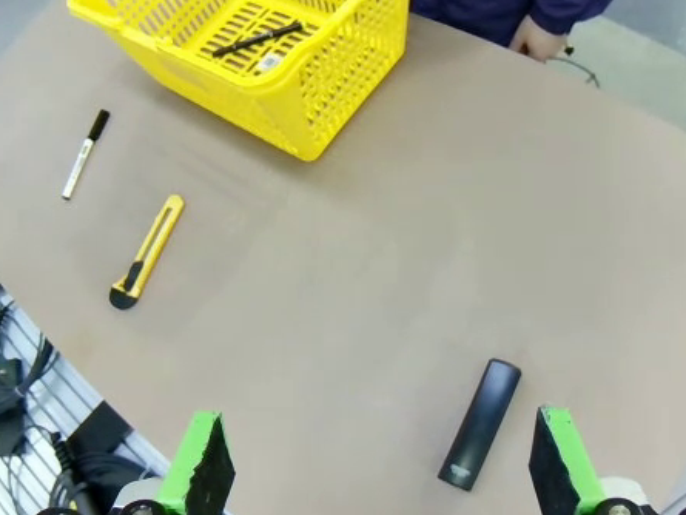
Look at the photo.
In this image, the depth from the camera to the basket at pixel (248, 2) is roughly 28.9 in.
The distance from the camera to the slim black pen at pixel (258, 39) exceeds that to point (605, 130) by 5.2 in.
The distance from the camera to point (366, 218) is 22.8 in.
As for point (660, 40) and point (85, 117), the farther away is point (660, 40).
